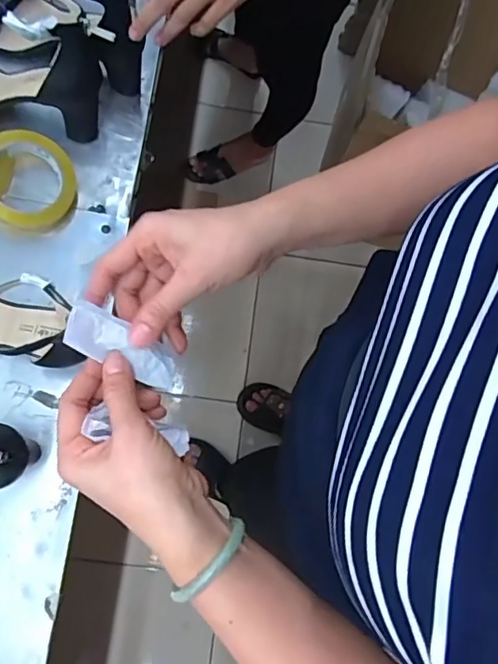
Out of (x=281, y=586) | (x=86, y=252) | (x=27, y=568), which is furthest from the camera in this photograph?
(x=86, y=252)

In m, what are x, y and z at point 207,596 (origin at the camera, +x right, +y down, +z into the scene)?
(-0.024, 0.151, 0.317)

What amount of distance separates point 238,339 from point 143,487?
104.4 cm

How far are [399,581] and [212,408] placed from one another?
1152 millimetres

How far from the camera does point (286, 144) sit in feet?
4.723

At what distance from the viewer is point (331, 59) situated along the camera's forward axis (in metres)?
1.560

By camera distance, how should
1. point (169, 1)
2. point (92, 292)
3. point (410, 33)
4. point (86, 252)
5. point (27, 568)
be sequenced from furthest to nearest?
point (410, 33), point (86, 252), point (27, 568), point (169, 1), point (92, 292)

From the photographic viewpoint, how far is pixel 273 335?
136.1 cm

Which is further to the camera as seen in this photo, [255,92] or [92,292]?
[255,92]

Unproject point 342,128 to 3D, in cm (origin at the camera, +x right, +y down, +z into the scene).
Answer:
(17.7, -38.9, 104.1)

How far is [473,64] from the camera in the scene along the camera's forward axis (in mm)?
1330

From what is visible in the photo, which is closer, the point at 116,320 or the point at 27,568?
the point at 116,320

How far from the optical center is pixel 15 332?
21.55 inches

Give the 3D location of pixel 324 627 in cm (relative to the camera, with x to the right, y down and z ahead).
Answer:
(4.4, 17.3, 32.6)

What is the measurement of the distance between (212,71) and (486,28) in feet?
2.155

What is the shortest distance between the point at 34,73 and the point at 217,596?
0.563m

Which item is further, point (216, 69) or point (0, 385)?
point (216, 69)

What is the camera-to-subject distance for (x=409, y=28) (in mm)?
1244

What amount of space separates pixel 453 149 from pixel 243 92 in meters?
1.232

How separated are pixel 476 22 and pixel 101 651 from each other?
1.600m

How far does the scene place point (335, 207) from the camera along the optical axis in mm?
367

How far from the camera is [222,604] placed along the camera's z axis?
317 mm

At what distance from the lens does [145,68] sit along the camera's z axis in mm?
659
